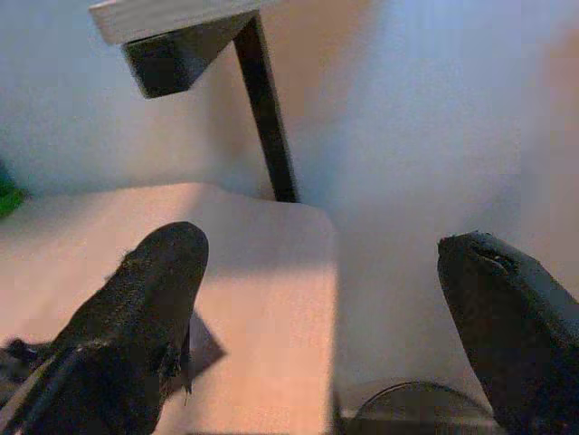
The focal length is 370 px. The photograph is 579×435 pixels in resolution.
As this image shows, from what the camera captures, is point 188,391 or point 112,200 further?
point 112,200

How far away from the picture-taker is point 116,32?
0.404 ft

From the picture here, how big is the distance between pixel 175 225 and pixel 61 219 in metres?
0.329

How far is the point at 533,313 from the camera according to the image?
6.5 centimetres

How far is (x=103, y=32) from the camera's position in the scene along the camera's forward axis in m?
0.123

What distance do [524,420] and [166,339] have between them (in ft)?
0.224

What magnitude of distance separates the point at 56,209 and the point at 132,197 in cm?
8.3

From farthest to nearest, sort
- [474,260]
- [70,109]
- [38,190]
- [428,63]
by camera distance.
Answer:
[38,190] → [70,109] → [428,63] → [474,260]

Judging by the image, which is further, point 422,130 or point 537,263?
point 422,130

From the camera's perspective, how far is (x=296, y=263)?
0.271 metres

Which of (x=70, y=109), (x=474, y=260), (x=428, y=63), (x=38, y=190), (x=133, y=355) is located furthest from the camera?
(x=38, y=190)

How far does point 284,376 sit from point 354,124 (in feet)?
0.703

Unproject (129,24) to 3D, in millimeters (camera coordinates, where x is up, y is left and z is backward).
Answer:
(64, 54, -122)

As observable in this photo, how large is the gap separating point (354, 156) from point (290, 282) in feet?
0.481

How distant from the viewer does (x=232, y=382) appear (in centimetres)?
21.0

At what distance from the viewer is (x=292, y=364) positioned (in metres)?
0.213

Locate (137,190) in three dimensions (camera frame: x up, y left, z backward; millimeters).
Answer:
(28, 158, -377)

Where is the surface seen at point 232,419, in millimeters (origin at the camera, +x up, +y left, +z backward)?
(-106, 32, -196)

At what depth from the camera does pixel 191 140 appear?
348 millimetres

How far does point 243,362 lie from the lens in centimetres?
21.8

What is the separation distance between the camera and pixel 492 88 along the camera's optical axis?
0.960 feet

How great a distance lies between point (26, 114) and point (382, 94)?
0.334 meters

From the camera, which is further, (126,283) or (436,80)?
(436,80)
